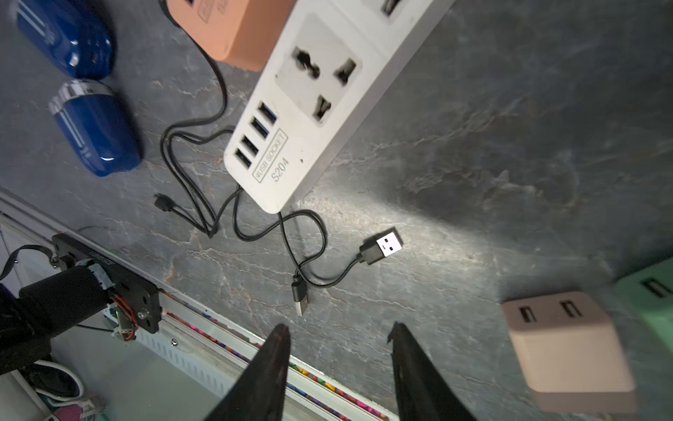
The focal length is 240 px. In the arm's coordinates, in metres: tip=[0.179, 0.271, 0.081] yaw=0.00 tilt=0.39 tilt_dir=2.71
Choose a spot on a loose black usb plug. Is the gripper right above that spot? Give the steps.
Loose black usb plug: at (382, 246)
Spot straight below the gripper: (376, 255)
Error right in the picture ≈ 0.003 m
Error up in the picture ≈ 0.006 m
Picture right, in the arm's axes = (cos(yaw), sin(yaw)) = (cos(0.00), sin(0.00)) = (1.000, 0.000)
Picture up, in the arm's axes = (-sin(yaw), cos(yaw)) = (0.000, 1.000)
Move = error right × picture right + error up × picture up = 0.003 × (1.000, 0.000) + 0.006 × (0.000, 1.000) = (0.003, 0.006) m
New position = tip + move = (0.179, 0.271) + (0.003, 0.006) = (0.182, 0.277) m
Distance to move = √(0.003² + 0.006²) = 0.007 m
Lined up (within 0.02 m)? 0.007 < 0.02, so yes
